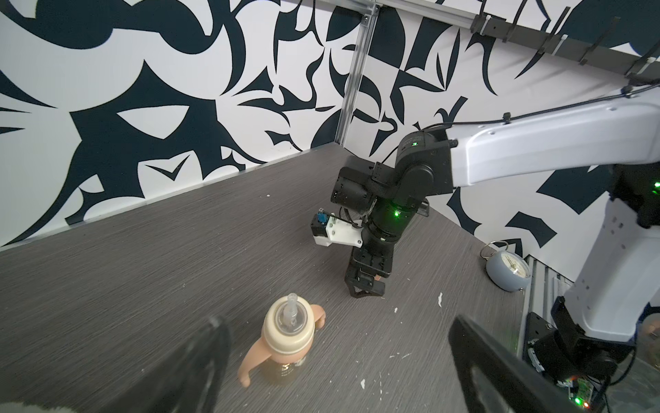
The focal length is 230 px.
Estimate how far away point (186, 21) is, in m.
0.410
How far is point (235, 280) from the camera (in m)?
0.411
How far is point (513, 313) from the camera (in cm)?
50.6
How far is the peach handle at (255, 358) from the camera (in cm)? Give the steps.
Physical size ≈ 4.9 cm
Edges: (239, 380), (266, 344)
Apparent size = √((266 − 239)² + (380 − 344)²) = 45 px
Distance = focal length × physical size / apparent size = 230 × 4.9 / 45 = 25.0 cm
